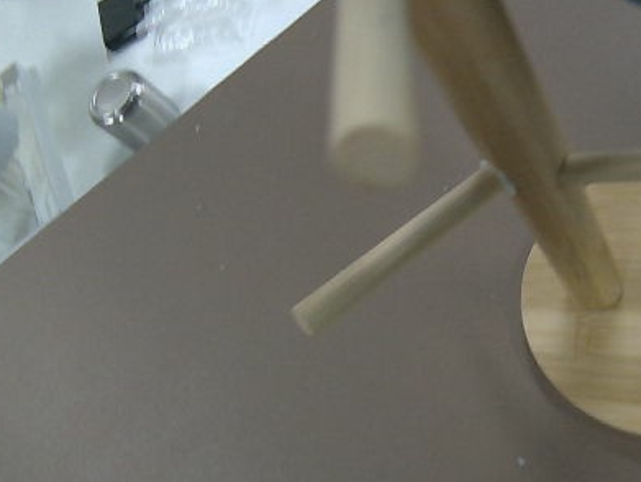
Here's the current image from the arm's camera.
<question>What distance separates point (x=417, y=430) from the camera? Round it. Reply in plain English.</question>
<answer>Point (x=417, y=430) appears at a camera distance of 36 centimetres.</answer>
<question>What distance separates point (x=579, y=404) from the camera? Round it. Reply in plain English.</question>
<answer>Point (x=579, y=404) appears at a camera distance of 32 centimetres.</answer>
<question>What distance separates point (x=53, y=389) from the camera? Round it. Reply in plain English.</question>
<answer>Point (x=53, y=389) appears at a camera distance of 51 centimetres.</answer>
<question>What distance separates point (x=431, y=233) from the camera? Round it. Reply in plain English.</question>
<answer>Point (x=431, y=233) appears at a camera distance of 24 centimetres.</answer>
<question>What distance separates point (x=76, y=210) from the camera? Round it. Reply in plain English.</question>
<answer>Point (x=76, y=210) appears at a camera distance of 58 centimetres.</answer>
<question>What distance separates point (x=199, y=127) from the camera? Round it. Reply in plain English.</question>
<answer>Point (x=199, y=127) appears at a camera distance of 55 centimetres.</answer>
